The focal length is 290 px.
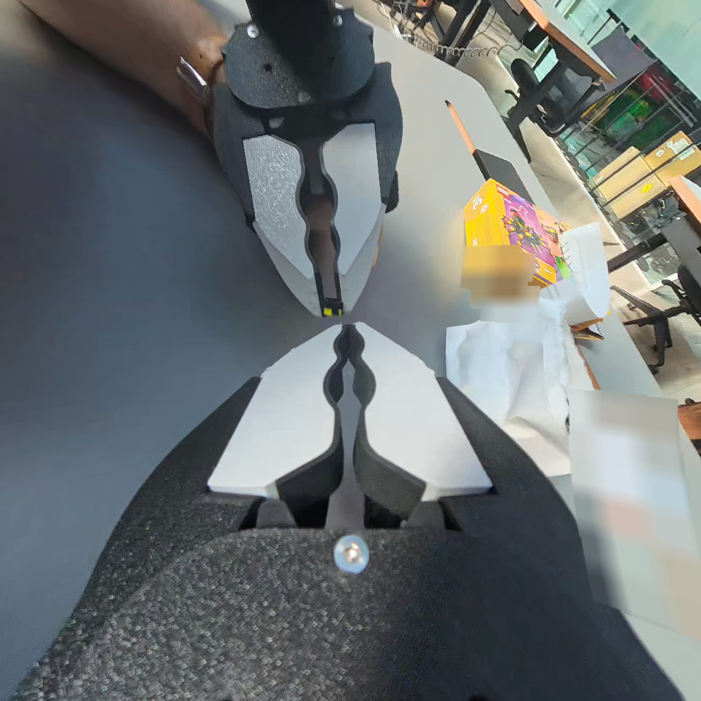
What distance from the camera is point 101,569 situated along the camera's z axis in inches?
1.98

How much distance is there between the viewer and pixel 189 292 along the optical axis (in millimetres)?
187

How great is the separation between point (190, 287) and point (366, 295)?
13.2 cm

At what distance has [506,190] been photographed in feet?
1.150

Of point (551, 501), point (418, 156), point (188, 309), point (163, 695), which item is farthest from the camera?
point (418, 156)

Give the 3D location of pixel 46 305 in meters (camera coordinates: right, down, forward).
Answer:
(-0.158, -0.023, 0.153)

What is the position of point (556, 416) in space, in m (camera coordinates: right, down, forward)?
(0.116, 0.037, 0.165)

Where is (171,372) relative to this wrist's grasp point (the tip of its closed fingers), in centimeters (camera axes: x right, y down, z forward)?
(-9.9, 2.3, 2.1)

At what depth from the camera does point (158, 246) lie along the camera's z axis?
0.191 meters

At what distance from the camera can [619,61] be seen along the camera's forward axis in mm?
2145

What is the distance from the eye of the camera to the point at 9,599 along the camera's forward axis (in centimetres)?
11.0

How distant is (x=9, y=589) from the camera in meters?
0.111

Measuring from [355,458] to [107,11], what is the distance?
32.5 centimetres

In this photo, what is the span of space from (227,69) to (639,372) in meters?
0.561

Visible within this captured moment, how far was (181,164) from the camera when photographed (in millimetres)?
225

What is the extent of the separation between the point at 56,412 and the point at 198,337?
7.1 centimetres

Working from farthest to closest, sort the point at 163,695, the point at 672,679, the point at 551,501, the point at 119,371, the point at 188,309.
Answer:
the point at 672,679, the point at 188,309, the point at 119,371, the point at 551,501, the point at 163,695

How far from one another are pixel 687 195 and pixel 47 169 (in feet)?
6.063

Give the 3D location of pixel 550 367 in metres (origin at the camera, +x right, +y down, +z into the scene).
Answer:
(0.121, 0.010, 0.178)

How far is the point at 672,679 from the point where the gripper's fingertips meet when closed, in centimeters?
37.7

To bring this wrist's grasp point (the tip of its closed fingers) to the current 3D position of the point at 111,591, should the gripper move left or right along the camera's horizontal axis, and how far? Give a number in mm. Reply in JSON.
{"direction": "left", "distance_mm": 38}

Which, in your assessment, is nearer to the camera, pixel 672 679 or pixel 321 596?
pixel 321 596

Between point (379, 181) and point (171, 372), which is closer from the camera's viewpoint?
point (379, 181)

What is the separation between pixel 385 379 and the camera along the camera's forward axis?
0.308 feet

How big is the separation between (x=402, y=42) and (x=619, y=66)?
114.62 inches

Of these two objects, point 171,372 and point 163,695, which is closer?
point 163,695

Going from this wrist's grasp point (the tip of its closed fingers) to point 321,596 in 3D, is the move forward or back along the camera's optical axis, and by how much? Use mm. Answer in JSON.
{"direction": "back", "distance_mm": 99}
